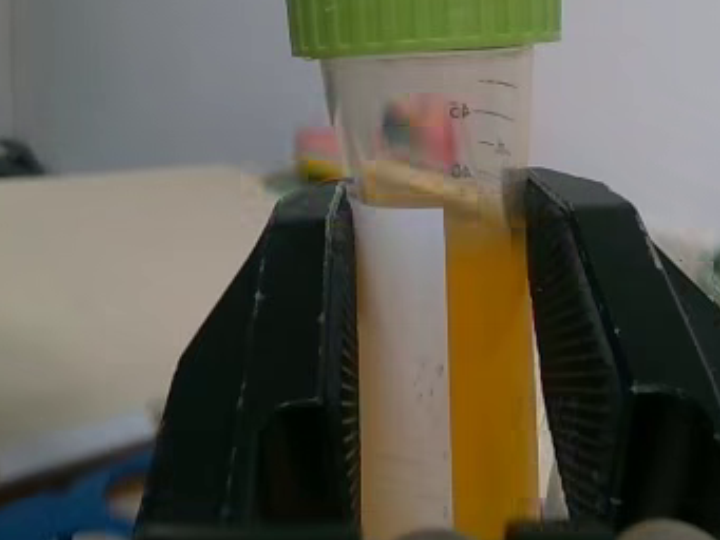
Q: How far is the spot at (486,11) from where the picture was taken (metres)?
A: 0.084 m
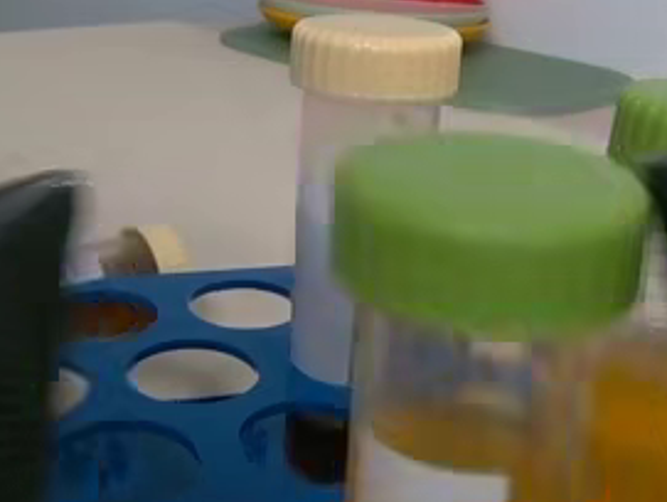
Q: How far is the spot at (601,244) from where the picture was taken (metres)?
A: 0.086 m
